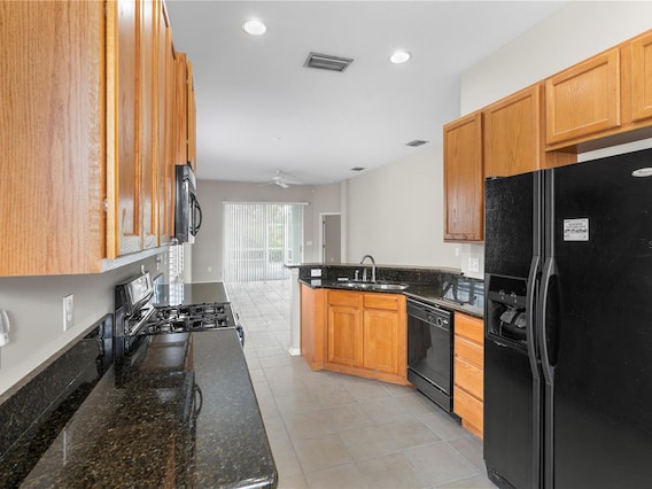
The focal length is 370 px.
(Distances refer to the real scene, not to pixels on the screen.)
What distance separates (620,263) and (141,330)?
2.21 meters

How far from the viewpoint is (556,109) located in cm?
212

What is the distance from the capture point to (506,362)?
197 centimetres

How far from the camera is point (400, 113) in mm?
4395

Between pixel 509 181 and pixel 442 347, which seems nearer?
pixel 509 181

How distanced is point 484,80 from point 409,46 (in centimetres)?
71

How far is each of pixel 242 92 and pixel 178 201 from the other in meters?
2.51

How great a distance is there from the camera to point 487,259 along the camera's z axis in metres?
2.11

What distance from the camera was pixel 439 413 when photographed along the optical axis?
3.02 m

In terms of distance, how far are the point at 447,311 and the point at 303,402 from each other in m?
1.44

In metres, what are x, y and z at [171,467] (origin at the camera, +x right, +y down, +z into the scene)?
(-0.34, 0.50, 0.82)

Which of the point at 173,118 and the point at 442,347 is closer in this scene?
the point at 173,118

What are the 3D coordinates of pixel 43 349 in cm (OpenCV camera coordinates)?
(-85, 32, 111)

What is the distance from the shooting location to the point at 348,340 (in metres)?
3.81

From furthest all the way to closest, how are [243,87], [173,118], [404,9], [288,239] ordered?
[288,239], [243,87], [404,9], [173,118]

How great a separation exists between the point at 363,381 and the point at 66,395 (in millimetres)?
2897

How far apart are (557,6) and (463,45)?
2.06ft

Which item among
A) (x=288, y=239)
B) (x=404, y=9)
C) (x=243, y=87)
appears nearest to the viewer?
(x=404, y=9)

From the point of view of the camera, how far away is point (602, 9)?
210cm

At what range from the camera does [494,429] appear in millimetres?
2075

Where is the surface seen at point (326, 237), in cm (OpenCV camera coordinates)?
(2, -22, 1082)

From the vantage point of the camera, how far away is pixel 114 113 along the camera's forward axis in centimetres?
72

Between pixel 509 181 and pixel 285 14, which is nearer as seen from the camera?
pixel 509 181
